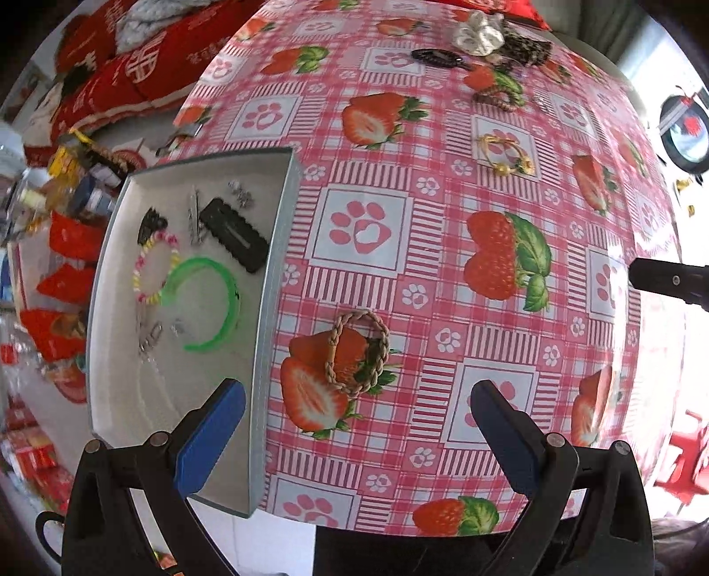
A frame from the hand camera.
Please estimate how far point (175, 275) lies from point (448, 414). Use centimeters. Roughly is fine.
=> approximately 25 cm
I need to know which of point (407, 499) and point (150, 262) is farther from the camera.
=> point (150, 262)
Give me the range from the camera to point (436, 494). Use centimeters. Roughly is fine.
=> approximately 18 cm
